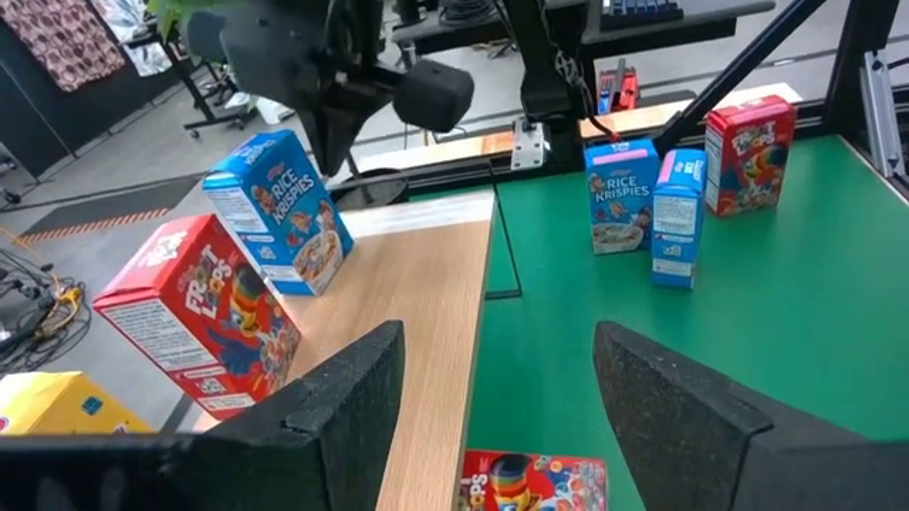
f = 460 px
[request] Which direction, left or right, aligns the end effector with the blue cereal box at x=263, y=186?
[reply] Left.
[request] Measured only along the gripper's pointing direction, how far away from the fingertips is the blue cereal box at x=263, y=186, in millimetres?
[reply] That'd be 239 millimetres.
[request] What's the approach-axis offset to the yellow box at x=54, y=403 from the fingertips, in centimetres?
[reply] 5.9 centimetres or so.
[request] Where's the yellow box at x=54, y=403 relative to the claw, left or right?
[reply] For the yellow box at x=54, y=403, it's left.
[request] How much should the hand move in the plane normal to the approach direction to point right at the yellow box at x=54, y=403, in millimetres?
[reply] Shift 177 millimetres to the left and 65 millimetres down.
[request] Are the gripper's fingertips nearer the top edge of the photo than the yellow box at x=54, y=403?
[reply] Yes.
